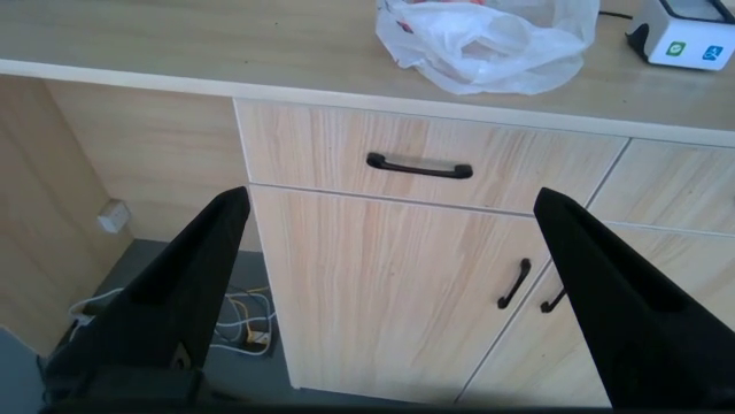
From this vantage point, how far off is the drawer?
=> Its depth is about 449mm.
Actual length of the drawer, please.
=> Probably 427mm.
